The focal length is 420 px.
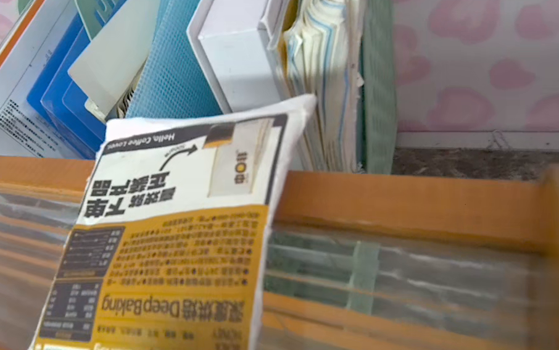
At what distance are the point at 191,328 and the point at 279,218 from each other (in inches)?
1.87

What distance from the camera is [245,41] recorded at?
0.24 meters

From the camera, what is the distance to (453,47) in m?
0.44

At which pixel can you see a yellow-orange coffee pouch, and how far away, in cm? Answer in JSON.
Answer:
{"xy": [169, 284], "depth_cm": 11.7}

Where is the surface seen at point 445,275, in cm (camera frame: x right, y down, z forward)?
(4.2, 2.5, 12.3)

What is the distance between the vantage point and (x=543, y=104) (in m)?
0.47

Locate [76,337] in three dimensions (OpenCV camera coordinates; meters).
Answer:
(-0.063, 0.047, 0.117)

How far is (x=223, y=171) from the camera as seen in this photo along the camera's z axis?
13.7 cm

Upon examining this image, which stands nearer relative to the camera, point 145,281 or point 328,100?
point 145,281

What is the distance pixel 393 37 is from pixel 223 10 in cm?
23.4

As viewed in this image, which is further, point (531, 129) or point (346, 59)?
point (531, 129)

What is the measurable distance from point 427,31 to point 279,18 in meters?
0.23

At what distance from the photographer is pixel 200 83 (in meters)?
0.31

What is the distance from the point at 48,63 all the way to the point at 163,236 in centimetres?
34.5

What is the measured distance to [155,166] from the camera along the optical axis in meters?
0.15

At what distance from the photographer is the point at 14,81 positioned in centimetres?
35.2

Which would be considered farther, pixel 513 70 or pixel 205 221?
pixel 513 70

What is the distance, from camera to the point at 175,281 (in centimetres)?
11.7
